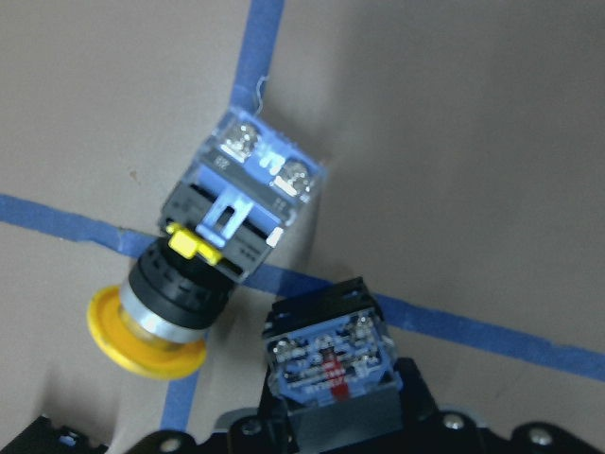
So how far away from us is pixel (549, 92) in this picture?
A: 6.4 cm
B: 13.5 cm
B
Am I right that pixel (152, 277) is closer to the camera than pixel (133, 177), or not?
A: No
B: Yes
B
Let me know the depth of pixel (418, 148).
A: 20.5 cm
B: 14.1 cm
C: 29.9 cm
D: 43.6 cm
B
